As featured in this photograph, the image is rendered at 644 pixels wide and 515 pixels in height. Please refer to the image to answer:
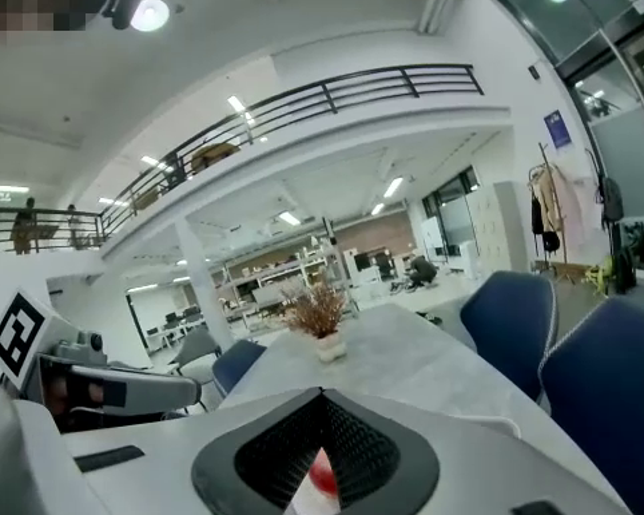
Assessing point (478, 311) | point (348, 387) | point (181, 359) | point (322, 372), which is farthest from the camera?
point (181, 359)

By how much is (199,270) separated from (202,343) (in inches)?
56.51

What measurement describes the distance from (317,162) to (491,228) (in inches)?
123.16

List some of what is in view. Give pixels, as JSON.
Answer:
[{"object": "apple", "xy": [322, 475]}]

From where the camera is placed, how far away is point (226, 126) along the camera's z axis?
2.936 metres

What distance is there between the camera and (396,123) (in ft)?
8.030

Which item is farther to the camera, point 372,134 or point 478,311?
point 372,134

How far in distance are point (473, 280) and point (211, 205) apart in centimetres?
508.1

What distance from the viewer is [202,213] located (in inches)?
117.45

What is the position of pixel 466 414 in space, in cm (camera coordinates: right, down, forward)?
(23.6, 23.9, 22.0)

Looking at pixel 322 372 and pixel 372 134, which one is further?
pixel 372 134

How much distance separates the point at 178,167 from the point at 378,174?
3770 millimetres

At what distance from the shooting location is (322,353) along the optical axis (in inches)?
21.89

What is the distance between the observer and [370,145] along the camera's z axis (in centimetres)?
260.3

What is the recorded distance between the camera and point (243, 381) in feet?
1.851

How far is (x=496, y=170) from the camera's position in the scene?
9.682 ft

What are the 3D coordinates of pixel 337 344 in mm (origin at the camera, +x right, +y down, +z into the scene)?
(46, 256, 558)

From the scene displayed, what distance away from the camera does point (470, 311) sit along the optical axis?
0.666 meters
